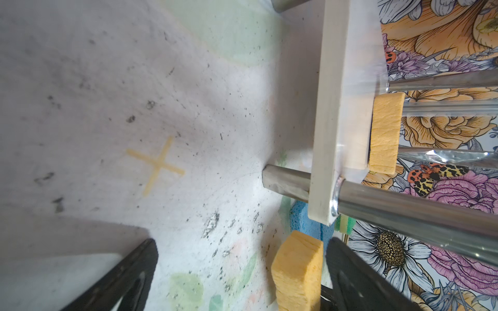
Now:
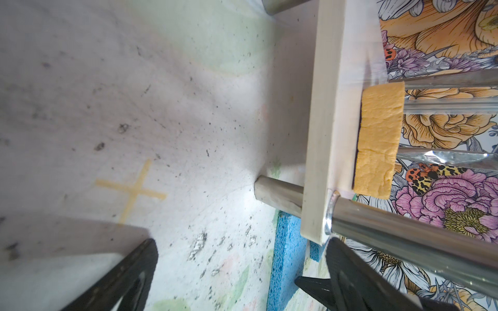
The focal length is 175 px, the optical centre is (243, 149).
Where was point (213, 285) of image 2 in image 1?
[223, 266]
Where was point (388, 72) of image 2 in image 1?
[389, 75]
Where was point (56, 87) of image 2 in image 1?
[98, 62]
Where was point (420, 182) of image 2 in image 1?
[422, 183]
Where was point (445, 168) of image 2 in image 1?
[447, 169]
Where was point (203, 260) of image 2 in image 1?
[215, 240]
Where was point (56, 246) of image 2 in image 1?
[92, 206]
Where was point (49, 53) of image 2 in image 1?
[94, 32]
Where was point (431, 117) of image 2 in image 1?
[432, 119]
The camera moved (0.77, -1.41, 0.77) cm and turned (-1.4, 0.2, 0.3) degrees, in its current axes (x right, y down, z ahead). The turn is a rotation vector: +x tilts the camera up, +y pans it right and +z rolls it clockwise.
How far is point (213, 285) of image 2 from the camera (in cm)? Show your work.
Same point in image 1: (223, 266)
Lens distortion: small, but non-square pixels can throw off triangulation
Depth ≈ 13.9 cm
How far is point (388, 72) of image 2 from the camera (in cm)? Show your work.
Same point in image 1: (389, 75)
Lens distortion: small
With the camera's turn undone = (389, 75) rotated by (1.4, -0.2, -0.3) degrees = (389, 69)
Disparity in y = 69 - 72 = -3 px, too small to triangulate
Depth ≈ 59.6 cm
